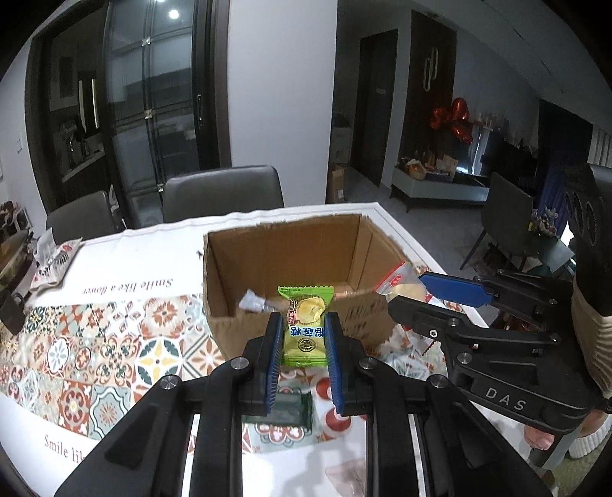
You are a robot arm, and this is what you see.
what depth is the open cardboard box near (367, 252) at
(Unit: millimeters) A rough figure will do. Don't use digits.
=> Three hundred fifty-two millimetres
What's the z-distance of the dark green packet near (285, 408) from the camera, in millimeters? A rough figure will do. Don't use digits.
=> Two hundred fifty-three millimetres
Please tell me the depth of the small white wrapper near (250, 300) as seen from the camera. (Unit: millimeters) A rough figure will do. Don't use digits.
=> Three hundred fifty-four millimetres
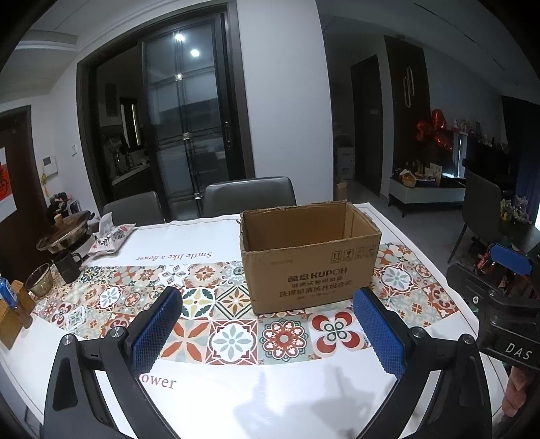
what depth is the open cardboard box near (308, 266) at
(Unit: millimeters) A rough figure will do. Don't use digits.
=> Three hundred nineteen millimetres
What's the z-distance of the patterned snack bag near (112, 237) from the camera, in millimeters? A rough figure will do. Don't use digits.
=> Six hundred sixteen millimetres
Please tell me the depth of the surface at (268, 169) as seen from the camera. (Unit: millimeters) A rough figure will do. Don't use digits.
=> One thousand four hundred sixty-seven millimetres
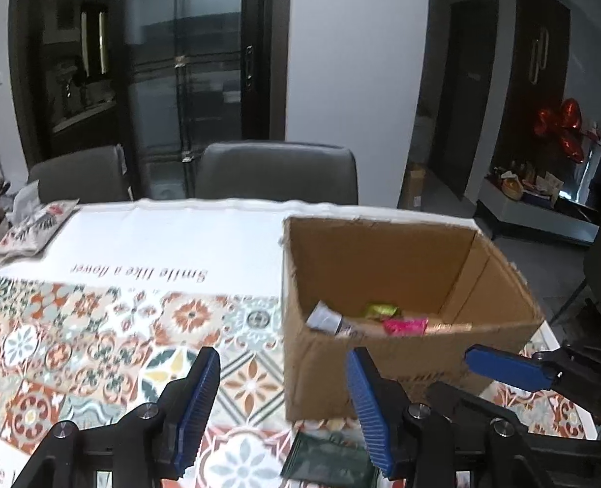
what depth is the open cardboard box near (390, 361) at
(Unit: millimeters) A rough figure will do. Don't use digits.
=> Two hundred two millimetres
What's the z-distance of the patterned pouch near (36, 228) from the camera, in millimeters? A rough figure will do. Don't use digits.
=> Four hundred fifty-nine millimetres
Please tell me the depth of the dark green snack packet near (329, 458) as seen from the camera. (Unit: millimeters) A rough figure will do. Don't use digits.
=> Two hundred twenty-nine millimetres
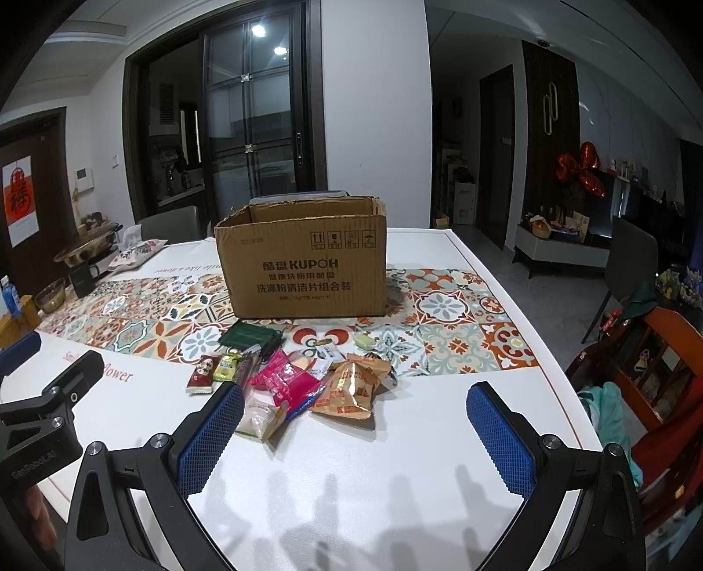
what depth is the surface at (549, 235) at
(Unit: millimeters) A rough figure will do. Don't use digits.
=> One thousand eight hundred seven millimetres
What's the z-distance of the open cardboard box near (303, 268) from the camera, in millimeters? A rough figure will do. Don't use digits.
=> Three hundred fifty-two millimetres
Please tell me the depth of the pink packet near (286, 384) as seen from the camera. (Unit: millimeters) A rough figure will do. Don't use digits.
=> Two hundred fifty-nine millimetres
